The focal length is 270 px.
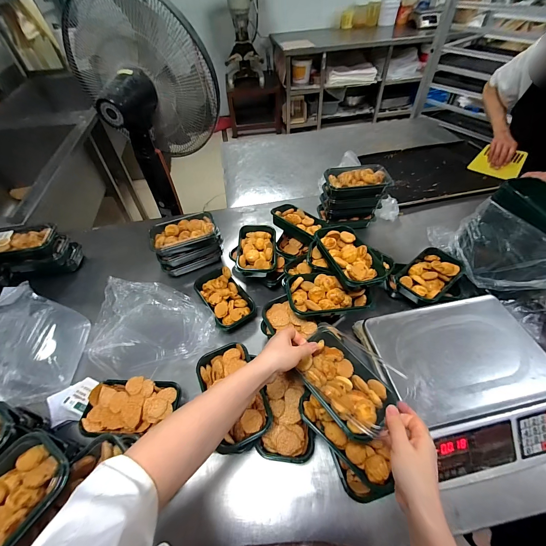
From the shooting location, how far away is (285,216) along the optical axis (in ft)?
2.761

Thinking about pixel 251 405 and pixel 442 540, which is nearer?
pixel 442 540

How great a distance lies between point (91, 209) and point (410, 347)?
0.992 m

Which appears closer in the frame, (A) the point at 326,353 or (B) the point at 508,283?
(A) the point at 326,353

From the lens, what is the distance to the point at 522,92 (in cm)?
100.9

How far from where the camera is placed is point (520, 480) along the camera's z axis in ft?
1.630

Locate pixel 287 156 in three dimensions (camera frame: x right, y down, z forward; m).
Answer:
(0.069, -0.568, 1.329)

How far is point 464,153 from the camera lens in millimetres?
1274

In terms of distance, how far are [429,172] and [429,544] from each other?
1.260 m

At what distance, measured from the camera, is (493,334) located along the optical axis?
0.567m

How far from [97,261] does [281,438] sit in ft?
2.607

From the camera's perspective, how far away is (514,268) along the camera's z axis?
2.022 feet

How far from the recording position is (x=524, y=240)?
585 millimetres

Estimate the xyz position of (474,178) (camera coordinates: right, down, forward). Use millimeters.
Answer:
(829, -388, 1118)

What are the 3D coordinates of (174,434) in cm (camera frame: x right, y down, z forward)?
(-11.4, 18.7, 31.6)

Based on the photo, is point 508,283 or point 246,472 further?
point 508,283

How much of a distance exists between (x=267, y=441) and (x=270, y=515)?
0.114m

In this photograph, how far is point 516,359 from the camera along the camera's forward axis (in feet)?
1.761

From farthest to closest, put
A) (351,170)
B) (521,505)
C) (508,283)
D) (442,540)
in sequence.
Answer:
(351,170), (508,283), (521,505), (442,540)

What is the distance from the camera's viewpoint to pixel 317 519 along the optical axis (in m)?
0.480

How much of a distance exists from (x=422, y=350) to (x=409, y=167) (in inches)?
37.78

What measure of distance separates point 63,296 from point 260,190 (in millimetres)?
789

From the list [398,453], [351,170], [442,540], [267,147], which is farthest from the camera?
[267,147]
